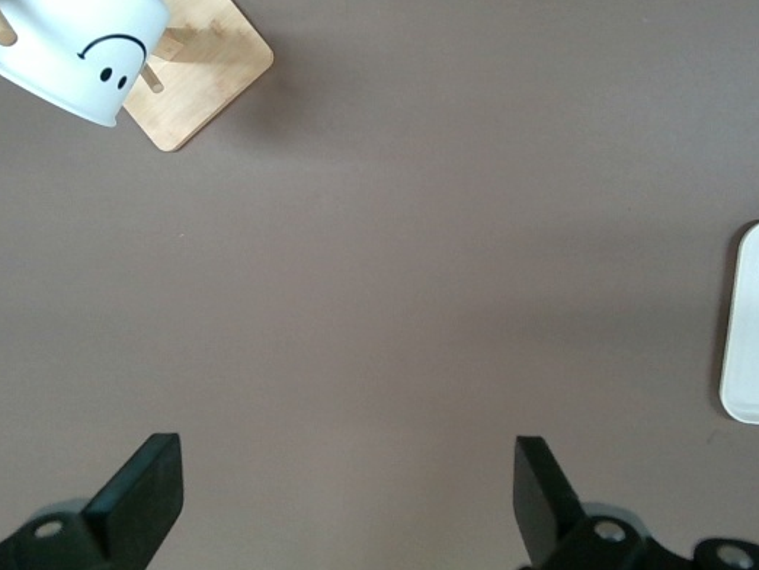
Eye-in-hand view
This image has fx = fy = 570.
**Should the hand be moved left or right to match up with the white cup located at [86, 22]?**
left

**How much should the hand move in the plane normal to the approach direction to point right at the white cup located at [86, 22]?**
left: 16.1 cm, then up: 18.0 cm

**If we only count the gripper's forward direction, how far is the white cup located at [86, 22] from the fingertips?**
approx. 17.3 cm

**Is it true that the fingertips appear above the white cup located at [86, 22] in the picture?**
no

